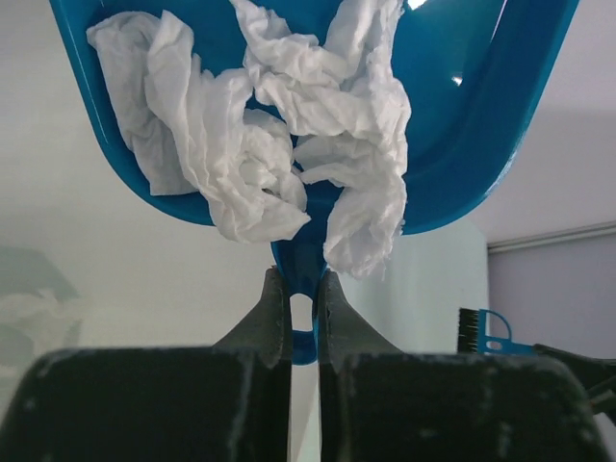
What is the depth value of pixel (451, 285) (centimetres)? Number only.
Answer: 91.3
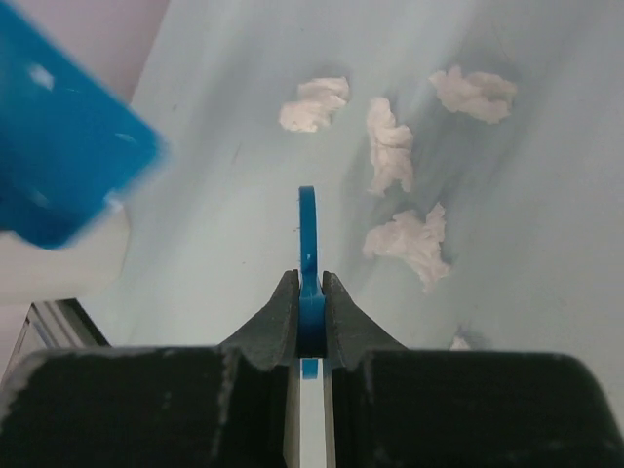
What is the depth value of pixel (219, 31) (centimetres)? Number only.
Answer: 46.3
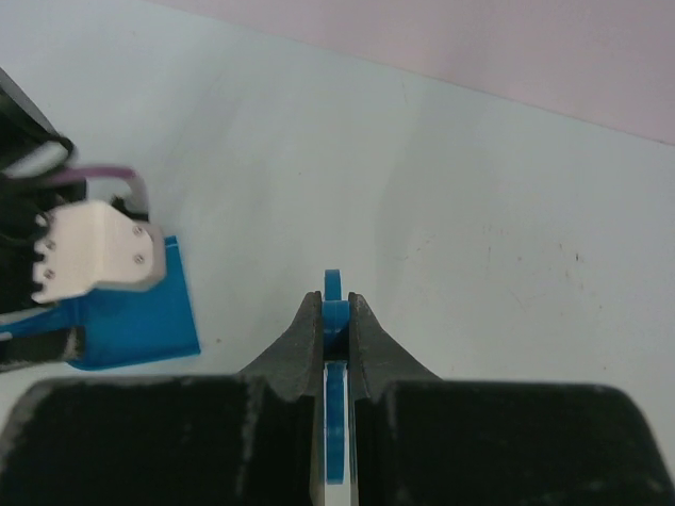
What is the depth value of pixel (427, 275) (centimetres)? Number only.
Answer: 45.1
